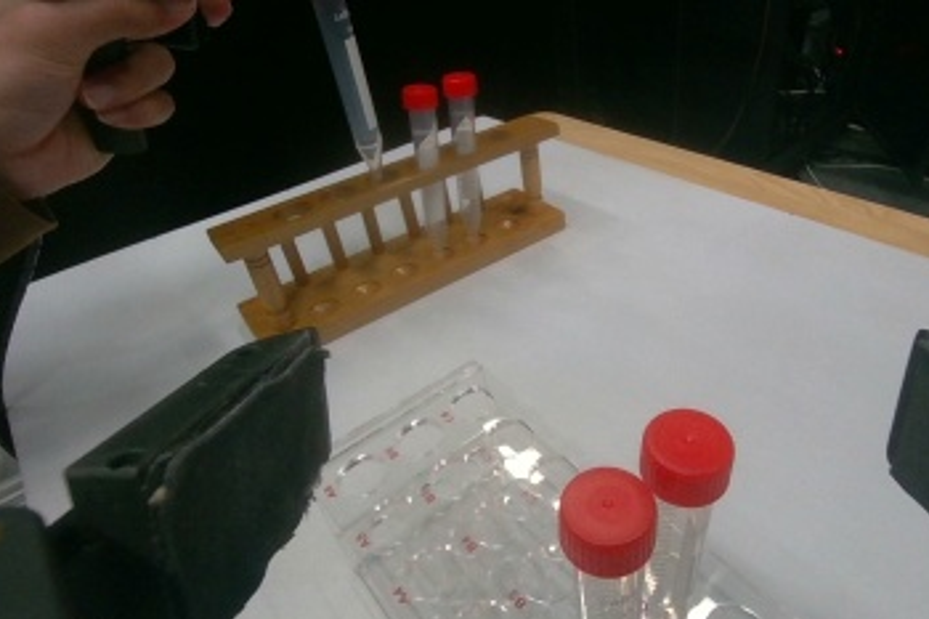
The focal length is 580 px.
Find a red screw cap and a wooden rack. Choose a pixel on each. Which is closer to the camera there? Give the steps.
Red screw cap: at (418, 94), depth: about 35.3 cm
Wooden rack: at (375, 280), depth: about 40.3 cm
Depths: 35.3 < 40.3
Answer: red screw cap
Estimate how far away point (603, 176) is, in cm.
54.2
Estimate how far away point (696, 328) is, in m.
0.36
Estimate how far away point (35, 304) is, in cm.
44.0
